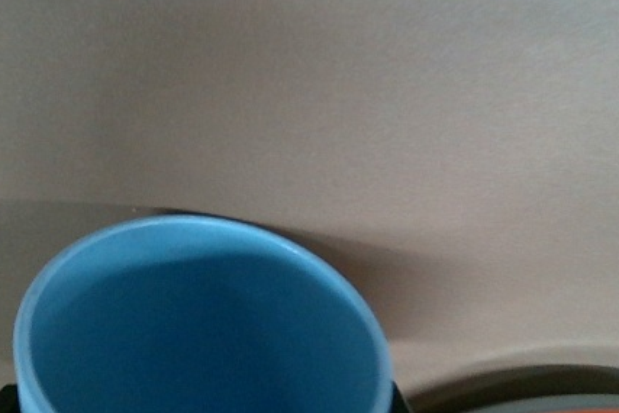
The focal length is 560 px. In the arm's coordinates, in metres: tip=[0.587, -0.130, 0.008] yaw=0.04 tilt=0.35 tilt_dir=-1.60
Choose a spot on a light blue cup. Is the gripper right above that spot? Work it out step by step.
Light blue cup: pixel (203, 373)
Going straight down, the gripper lands at: (201, 387)
Error right in the image ≈ 0.001 m
Error up in the image ≈ 0.005 m
Image right, in the arm's axes = (cos(yaw), sin(yaw)) = (cos(0.04), sin(0.04)) = (0.999, 0.040)
Image up, in the arm's axes = (-sin(yaw), cos(yaw)) = (-0.040, 0.999)
Move = error right · image right + error up · image up = 0.001 · (0.999, 0.040) + 0.005 · (-0.040, 0.999) = (0.001, 0.005) m
Goal = tip + move = (0.587, -0.130) + (0.001, 0.005) = (0.588, -0.125) m
Distance to move = √(0.001² + 0.005²) = 0.005 m
Lined up (within 0.02 m)? 0.005 < 0.02, so yes
